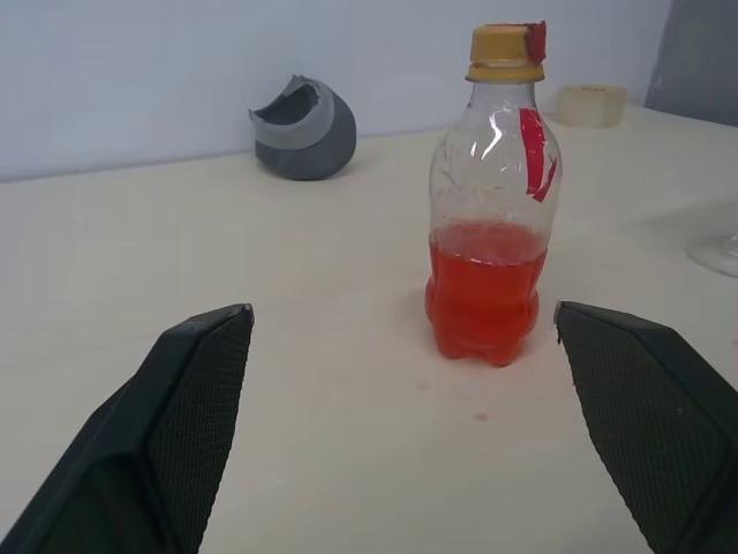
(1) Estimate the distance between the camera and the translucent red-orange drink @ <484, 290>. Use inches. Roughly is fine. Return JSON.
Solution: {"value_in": 9}
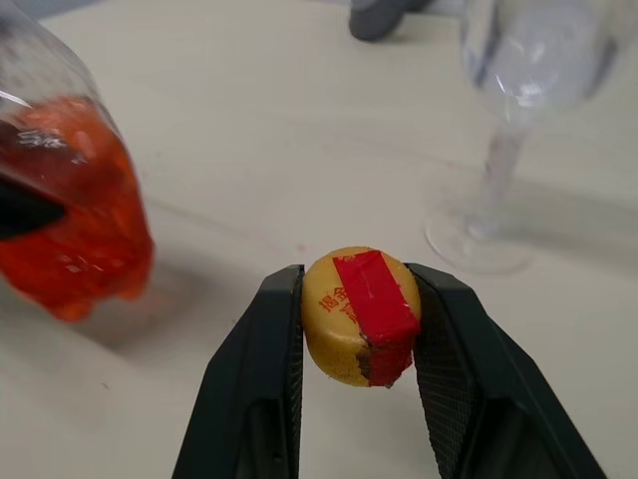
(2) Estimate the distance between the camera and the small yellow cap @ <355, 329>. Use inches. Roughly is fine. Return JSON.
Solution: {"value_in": 3}
